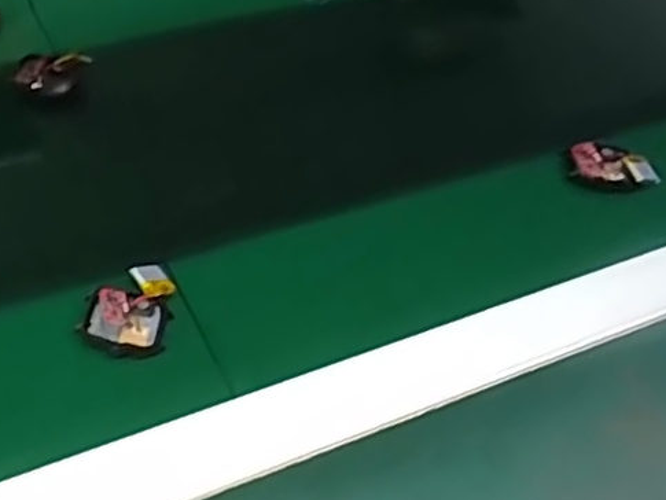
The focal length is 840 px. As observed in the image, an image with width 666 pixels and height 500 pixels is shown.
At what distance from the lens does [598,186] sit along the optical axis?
0.60 metres

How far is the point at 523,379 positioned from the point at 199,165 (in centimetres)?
40.7

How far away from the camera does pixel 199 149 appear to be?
768 millimetres

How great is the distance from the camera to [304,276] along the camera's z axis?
67.8 centimetres

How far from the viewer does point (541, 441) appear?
453 mm

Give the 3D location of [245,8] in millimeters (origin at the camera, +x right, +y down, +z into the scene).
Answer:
(-77, -205, 699)

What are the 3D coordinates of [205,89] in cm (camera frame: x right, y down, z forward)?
(-11.7, -14.4, 73.8)

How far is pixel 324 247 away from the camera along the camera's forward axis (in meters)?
0.67

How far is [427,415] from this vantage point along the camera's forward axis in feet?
1.49

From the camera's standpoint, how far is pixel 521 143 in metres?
1.68

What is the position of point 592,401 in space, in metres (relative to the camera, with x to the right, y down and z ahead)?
(0.126, 0.075, 0.469)

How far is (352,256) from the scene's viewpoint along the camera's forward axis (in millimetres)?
672

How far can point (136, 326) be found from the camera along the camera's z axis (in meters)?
0.44
